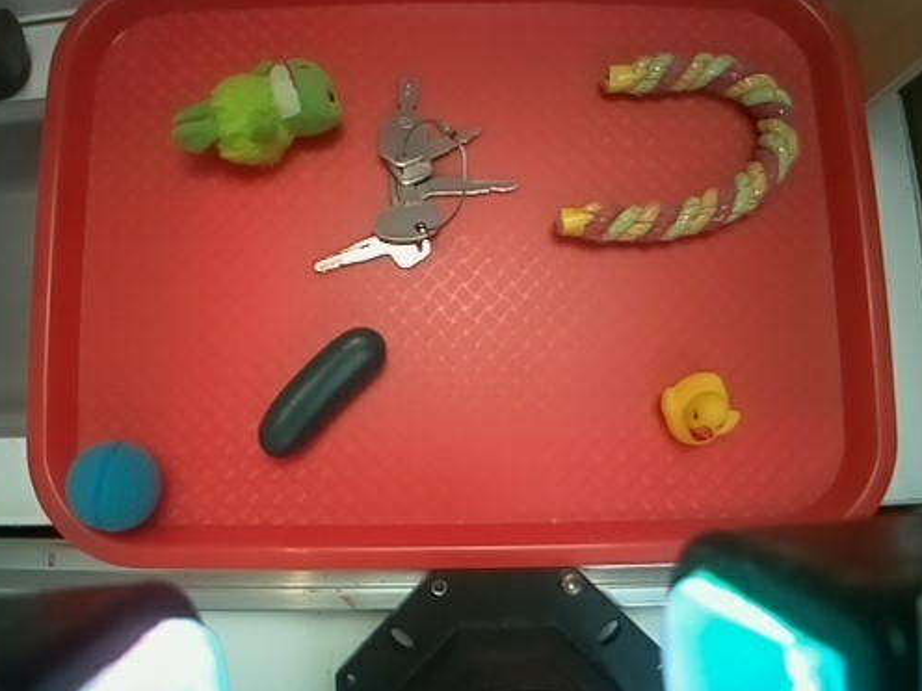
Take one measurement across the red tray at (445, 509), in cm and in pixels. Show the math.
Physical size: about 41.7 cm
Edge pixels: (36, 260), (880, 260)
Size in pixels = 880 - 36 = 844 px
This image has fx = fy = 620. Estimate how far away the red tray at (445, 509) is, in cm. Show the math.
Distance from the camera = focal length * physical size / size in pixels = 620 * 41.7 / 844 = 30.6 cm
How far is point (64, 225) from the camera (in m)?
0.291
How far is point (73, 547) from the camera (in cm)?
29.0
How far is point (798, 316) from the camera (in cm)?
30.5
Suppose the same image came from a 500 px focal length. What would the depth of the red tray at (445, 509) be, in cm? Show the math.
Distance from the camera = focal length * physical size / size in pixels = 500 * 41.7 / 844 = 24.7 cm
